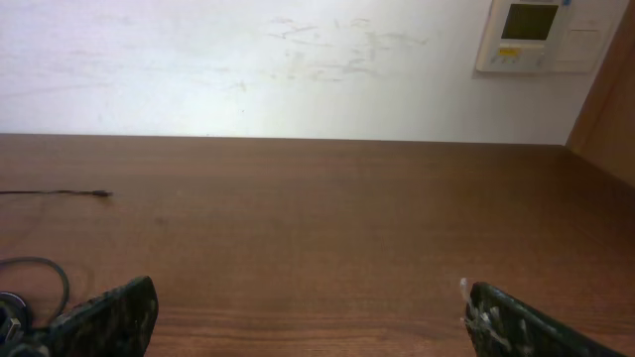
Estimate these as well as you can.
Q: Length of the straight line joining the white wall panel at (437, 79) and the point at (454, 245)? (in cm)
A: About 33.5 cm
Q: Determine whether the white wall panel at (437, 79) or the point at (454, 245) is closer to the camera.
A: The point at (454, 245)
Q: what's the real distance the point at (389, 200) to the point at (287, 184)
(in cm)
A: About 14.8 cm
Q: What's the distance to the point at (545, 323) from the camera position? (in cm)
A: About 6.7 cm
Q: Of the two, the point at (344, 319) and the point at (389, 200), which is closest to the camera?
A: The point at (344, 319)
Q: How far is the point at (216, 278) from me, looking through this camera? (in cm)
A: About 31.7 cm
